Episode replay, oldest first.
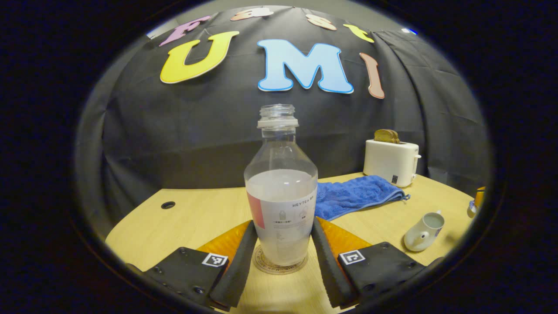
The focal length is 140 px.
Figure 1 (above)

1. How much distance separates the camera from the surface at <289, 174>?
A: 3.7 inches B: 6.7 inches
A
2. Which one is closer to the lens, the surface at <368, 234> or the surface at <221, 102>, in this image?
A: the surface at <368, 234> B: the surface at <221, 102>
A
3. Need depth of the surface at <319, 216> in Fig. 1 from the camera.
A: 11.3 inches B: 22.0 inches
A
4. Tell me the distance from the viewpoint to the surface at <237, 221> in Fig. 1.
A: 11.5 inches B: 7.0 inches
A
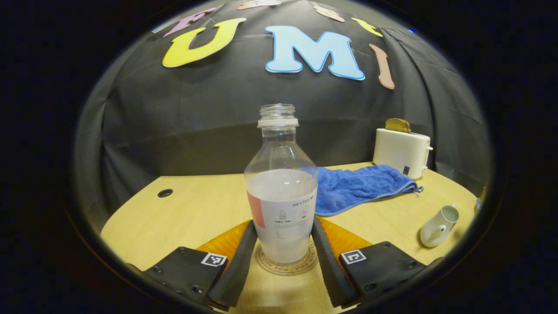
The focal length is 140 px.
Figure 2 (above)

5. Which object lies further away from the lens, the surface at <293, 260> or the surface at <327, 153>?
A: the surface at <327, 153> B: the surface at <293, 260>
A
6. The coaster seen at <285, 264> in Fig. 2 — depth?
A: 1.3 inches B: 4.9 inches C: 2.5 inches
B
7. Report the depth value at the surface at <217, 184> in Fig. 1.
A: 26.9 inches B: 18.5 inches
B
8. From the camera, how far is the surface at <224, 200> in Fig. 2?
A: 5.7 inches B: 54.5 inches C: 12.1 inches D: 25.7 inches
C
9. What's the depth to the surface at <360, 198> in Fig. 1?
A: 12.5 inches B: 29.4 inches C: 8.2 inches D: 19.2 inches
A
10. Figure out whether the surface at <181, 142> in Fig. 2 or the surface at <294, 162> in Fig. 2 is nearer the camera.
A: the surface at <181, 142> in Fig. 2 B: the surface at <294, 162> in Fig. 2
B
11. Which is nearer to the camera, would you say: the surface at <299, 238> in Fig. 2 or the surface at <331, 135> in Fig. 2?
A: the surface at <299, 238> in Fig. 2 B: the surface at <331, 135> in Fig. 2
A
